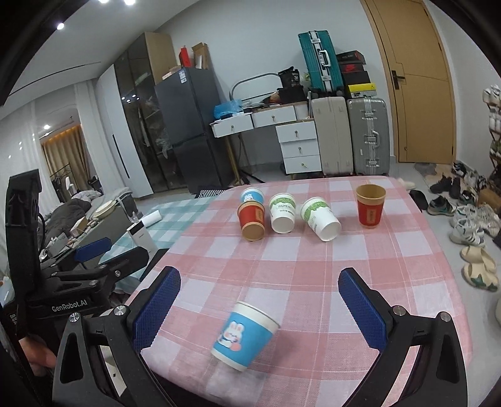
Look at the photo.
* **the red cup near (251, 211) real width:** 2.3 in
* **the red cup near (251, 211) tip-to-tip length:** 4.0 in
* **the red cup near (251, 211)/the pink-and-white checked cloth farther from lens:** the red cup
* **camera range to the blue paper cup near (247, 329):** 7.6 in
